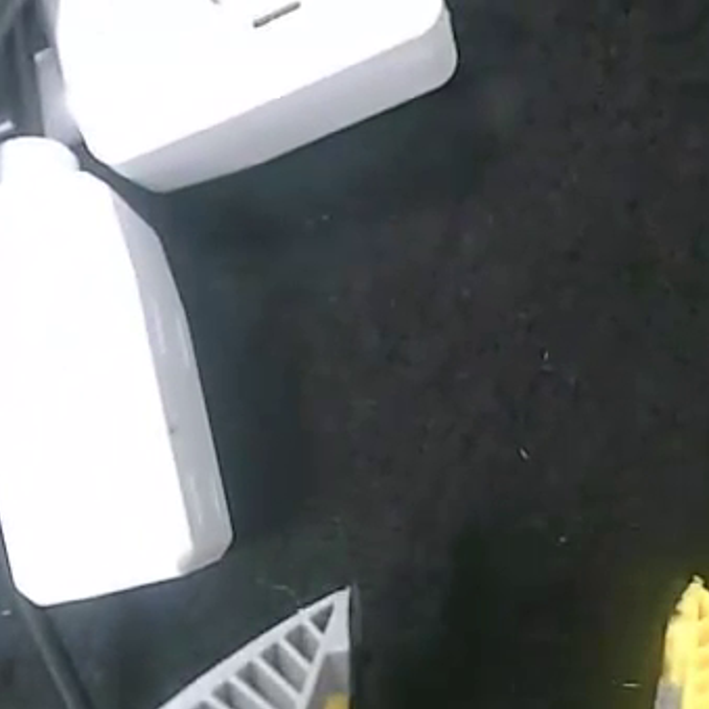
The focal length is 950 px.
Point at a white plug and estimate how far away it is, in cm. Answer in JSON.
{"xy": [74, 406], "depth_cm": 11.1}
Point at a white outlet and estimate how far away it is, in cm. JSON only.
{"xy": [243, 61], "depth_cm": 11.8}
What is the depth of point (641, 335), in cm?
14.1
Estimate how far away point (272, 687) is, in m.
0.098
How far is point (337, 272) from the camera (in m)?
0.140
